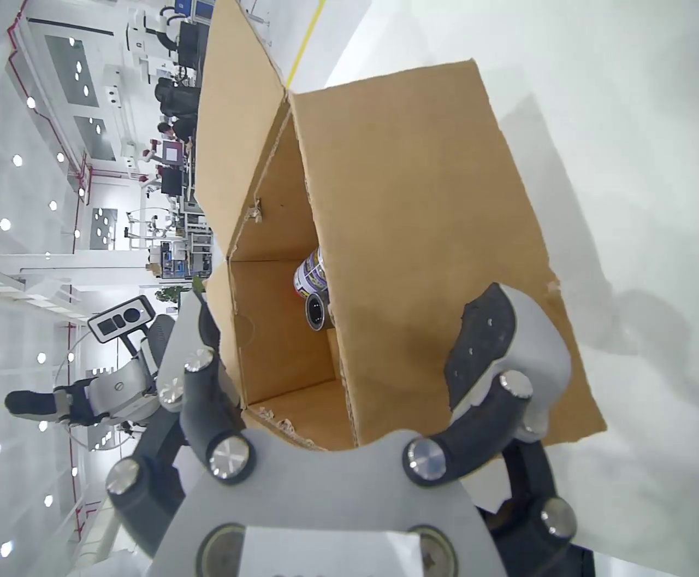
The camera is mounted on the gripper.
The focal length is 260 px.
Find the depth of the surface at (586, 185).

6.4 inches.

How far away from the viewer does the surface at (414, 514) sit?

2.0 inches.

Could you estimate how far the surface at (359, 380) is from the camera?

5.6 inches.

Estimate how far from the lens the surface at (488, 498) is.

9.1 inches.

